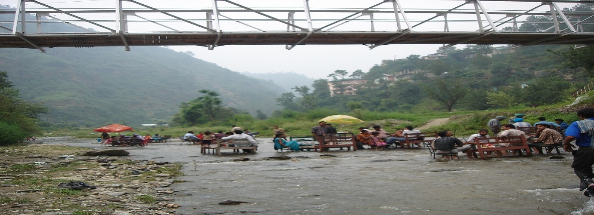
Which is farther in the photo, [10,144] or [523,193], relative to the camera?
[10,144]

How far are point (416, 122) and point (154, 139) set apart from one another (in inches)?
942

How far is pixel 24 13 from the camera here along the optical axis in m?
11.8

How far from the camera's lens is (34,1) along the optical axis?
11.7 meters

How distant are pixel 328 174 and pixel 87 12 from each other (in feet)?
25.0

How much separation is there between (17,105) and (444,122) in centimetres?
3449

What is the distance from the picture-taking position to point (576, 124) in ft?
23.6

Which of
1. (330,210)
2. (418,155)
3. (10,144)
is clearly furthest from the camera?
(10,144)

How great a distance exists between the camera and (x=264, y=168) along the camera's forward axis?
13383mm

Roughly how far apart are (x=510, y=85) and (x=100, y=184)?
78375 millimetres

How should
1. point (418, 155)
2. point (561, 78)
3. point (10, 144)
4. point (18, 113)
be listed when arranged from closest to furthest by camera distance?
point (418, 155)
point (10, 144)
point (18, 113)
point (561, 78)

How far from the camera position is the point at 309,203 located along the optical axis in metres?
7.61

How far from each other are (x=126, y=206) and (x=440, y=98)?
6657 centimetres

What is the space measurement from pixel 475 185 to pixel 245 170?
6119 mm

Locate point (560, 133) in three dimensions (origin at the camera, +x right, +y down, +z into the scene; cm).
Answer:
(838, 82, 1535)

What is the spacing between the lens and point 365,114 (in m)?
56.7

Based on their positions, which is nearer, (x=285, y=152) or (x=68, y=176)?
(x=68, y=176)

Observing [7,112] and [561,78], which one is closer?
[7,112]

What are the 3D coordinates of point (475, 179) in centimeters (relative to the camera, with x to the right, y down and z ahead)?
(360, 145, 970)

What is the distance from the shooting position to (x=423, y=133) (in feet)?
66.7

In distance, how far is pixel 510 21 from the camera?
47.8 feet

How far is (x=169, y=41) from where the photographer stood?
42.7 ft

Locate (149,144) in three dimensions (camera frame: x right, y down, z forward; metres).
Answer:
(-11.17, 2.79, 36.53)
